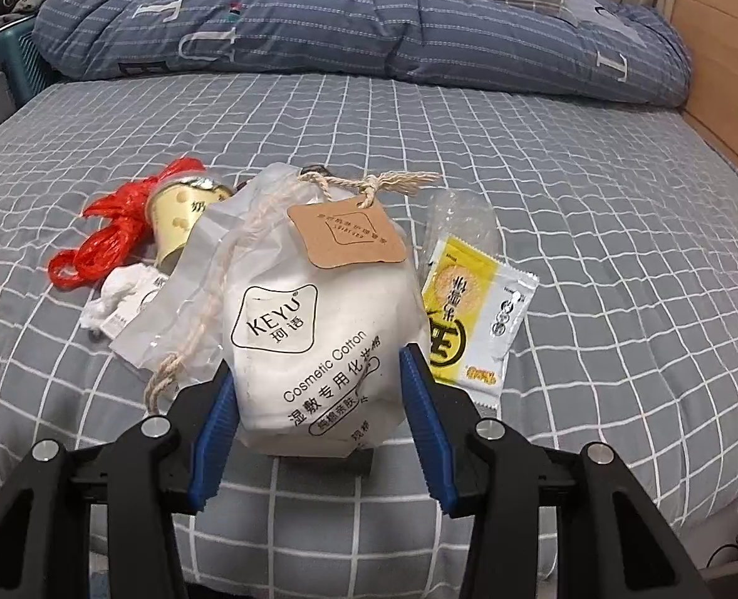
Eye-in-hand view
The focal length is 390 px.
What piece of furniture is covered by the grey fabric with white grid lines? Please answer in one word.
Bed
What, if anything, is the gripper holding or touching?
The gripper appears to be holding a white bag of cosmetic cotton between its jaws.
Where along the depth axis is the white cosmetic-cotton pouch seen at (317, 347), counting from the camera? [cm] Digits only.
10.4
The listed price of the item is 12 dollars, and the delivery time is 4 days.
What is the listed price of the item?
The listed price of the item is 12 dollars.
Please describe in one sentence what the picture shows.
A two-jawed gripper is positioned at a white drawstring bag on a bed with a grey checked cover, with a few packaged items and a red plastic bag nearby.
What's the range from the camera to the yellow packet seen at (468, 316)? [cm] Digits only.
28.2
